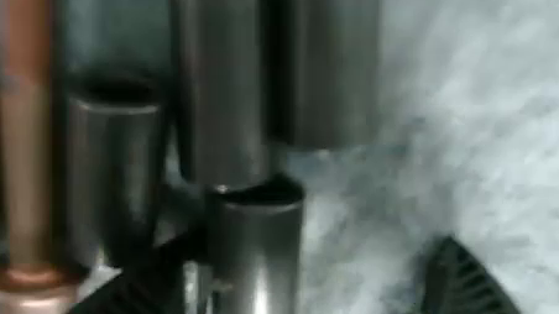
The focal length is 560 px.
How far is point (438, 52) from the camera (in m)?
0.100
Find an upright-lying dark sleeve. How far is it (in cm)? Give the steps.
Location: (256, 267)
Opposite edges: (210, 267), (299, 272)
Size in pixels = √((299 − 210)² + (272 − 267)²) = 89 px
Physical size ≈ 1.7 cm
Distance = focal length × physical size ÷ size in pixels = 560 × 1.7 ÷ 89 = 10.7 cm
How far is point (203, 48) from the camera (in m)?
0.088
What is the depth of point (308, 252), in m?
0.115
